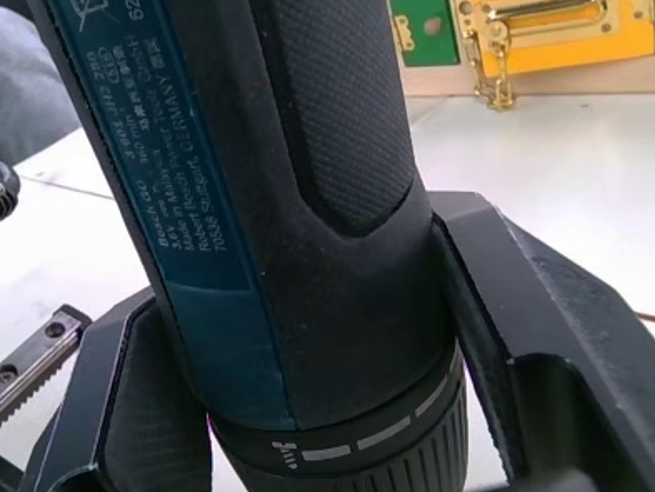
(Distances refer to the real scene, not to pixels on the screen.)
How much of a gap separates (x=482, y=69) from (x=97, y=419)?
1.286 ft

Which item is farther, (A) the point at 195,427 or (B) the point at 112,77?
(A) the point at 195,427

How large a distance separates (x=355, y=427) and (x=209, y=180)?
36 mm

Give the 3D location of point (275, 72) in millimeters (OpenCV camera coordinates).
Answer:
(-5, -16, 58)

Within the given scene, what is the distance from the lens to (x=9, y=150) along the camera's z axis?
33.42 inches

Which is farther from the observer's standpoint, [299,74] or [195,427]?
[195,427]

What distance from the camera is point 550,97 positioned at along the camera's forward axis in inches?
16.16

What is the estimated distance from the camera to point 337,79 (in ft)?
0.20

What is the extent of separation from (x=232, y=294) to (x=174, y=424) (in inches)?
0.81

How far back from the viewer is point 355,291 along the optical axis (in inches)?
2.74

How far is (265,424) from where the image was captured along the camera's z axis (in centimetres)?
7.7

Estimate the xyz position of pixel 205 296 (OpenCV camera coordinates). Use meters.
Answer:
(-0.013, 0.005, 0.067)

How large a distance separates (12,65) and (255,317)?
0.90 metres

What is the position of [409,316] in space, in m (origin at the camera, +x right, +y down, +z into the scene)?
(0.009, 0.008, 0.076)

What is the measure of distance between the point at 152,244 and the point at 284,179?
17 millimetres

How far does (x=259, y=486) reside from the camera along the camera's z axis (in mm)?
87

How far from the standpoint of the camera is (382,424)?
7.9cm

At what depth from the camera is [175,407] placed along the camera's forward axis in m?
0.08

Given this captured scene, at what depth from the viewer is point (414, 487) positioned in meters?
0.09
